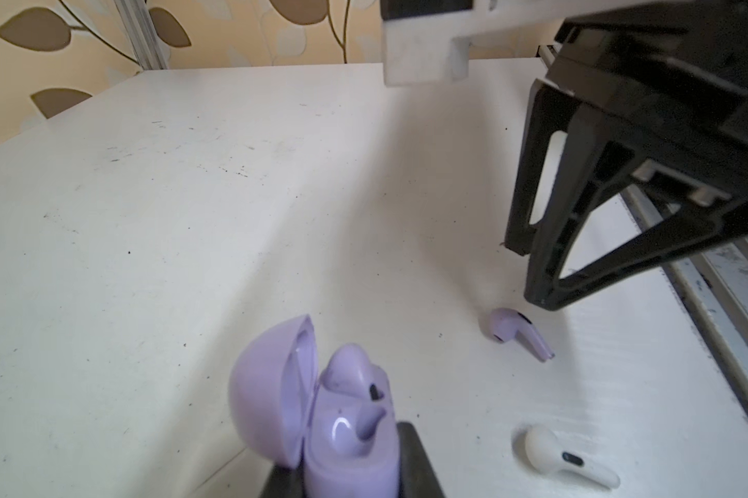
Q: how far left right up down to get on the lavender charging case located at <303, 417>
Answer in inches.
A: Left 0.5 inches, then up 0.5 inches
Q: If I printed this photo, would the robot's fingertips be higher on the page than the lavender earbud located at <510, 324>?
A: No
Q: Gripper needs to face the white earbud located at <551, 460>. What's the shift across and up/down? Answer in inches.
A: Right 3.0 inches, then down 1.6 inches
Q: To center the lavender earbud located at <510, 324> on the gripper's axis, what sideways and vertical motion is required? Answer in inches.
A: Right 3.1 inches, then down 0.9 inches
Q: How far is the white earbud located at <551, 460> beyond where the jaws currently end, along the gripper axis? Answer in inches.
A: 0.8 inches
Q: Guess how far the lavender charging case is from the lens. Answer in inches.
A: 3.4 inches
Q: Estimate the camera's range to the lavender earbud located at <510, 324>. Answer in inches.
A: 6.8 inches
